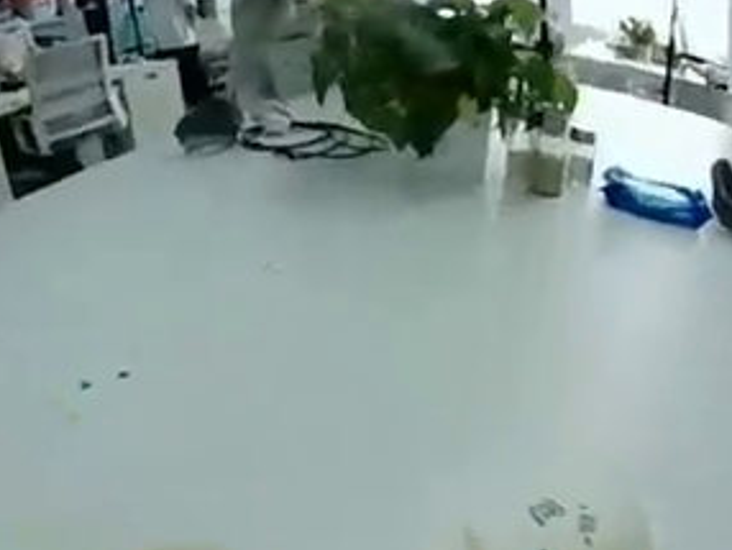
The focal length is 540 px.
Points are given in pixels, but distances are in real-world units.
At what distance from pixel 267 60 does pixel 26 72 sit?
1638 mm

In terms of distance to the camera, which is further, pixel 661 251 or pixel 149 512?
pixel 661 251

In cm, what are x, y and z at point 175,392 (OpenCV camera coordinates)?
(-14.3, 8.9, 38.3)

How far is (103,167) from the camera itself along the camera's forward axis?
90.7 centimetres

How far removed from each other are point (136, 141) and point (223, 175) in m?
2.24

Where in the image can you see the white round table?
(175, 344)

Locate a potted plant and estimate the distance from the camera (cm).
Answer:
[431, 49], 63.3 cm

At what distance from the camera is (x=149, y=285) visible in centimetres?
52.3

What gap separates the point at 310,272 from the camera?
0.55m

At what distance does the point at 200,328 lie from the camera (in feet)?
1.50

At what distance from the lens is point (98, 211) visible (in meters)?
0.71

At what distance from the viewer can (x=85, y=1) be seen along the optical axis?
3.15 m

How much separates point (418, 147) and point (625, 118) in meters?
0.91

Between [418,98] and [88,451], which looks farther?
[418,98]

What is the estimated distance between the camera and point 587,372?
422mm

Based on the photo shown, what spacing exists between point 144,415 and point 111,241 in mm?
334

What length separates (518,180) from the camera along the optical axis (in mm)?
797

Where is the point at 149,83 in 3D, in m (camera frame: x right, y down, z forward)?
(-1.153, -1.114, 2.733)

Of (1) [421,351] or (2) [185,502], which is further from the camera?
(1) [421,351]
